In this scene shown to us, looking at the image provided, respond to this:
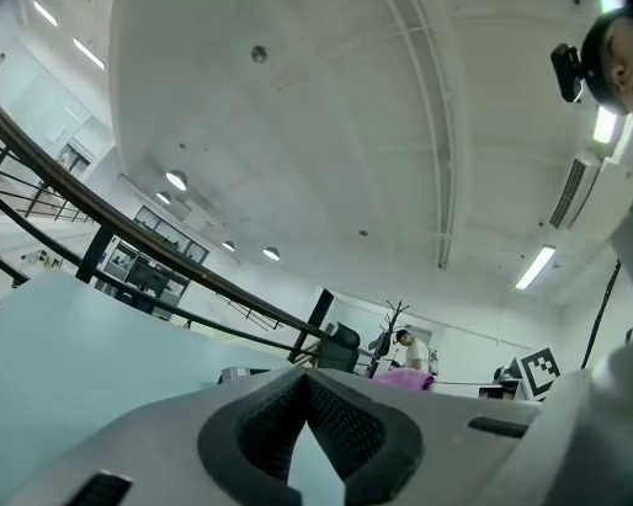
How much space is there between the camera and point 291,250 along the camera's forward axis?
5.81 metres

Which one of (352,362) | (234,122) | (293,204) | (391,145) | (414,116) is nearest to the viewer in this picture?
(352,362)

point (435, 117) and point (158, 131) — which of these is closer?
point (435, 117)

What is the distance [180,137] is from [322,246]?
4571 millimetres

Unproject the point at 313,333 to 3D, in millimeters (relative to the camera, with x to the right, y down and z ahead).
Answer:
(-23, 668, 1458)

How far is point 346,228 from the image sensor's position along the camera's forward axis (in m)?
4.47

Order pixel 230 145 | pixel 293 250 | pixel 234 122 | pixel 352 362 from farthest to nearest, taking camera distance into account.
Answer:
pixel 293 250 → pixel 230 145 → pixel 234 122 → pixel 352 362

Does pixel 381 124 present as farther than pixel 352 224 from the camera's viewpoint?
No

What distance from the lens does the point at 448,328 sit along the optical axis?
11.731 feet

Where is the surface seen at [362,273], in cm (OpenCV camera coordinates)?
(118.3, 52.6, 465.3)

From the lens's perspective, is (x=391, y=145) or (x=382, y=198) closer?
(x=391, y=145)

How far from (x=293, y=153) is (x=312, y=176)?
57.4 cm

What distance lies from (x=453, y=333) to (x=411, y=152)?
3.85 m

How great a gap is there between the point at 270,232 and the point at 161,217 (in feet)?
12.63

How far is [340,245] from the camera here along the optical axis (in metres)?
5.18

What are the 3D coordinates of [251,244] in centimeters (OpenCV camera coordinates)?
(-233.0, -33.5, 649.8)

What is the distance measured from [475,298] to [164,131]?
314.78 inches

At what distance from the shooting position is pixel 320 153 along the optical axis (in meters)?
3.04

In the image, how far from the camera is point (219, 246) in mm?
6547

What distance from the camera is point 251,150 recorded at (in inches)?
134.21

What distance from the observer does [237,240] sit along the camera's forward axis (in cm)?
653.0

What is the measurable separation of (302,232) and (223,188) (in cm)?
250.8

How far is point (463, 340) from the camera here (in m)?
3.27
